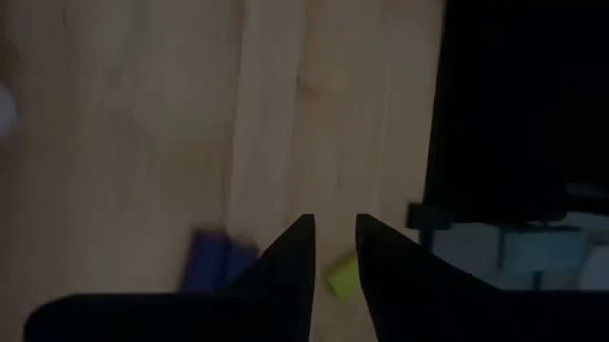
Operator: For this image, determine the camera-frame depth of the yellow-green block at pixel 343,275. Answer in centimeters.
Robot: Approximately 28.2cm.
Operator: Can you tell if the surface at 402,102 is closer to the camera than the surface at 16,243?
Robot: Nope.
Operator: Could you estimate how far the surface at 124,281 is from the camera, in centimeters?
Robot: Approximately 21.0cm.
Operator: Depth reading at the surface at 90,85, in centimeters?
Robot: Approximately 19.1cm.
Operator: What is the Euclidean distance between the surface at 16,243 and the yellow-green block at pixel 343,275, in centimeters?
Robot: Approximately 23.7cm.
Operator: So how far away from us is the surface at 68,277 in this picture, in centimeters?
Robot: Approximately 19.6cm.
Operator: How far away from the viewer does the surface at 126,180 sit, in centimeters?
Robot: Approximately 20.4cm.
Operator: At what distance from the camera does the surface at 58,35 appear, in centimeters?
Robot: Approximately 18.2cm.
